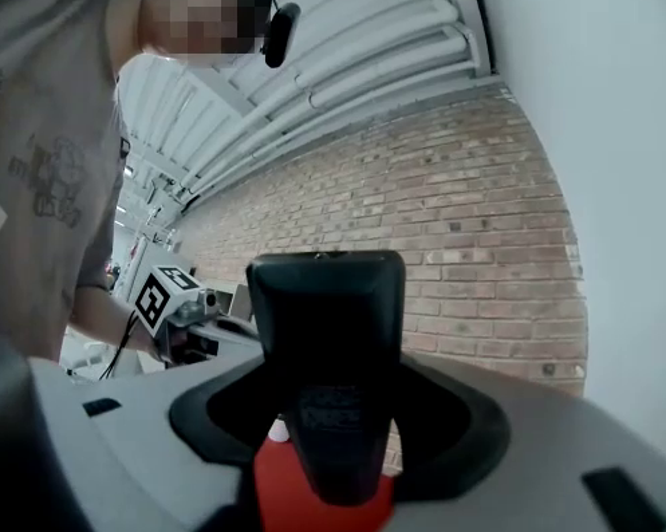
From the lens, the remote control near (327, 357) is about 7.6 cm away.
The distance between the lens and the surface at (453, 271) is 62.7 cm.
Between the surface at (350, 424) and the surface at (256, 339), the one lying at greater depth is the surface at (256, 339).
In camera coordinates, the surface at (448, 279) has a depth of 62.9 cm.
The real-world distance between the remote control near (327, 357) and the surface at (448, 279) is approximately 67.9 cm.
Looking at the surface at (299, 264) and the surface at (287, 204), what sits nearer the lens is the surface at (299, 264).
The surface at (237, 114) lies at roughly 146.4 cm from the camera.
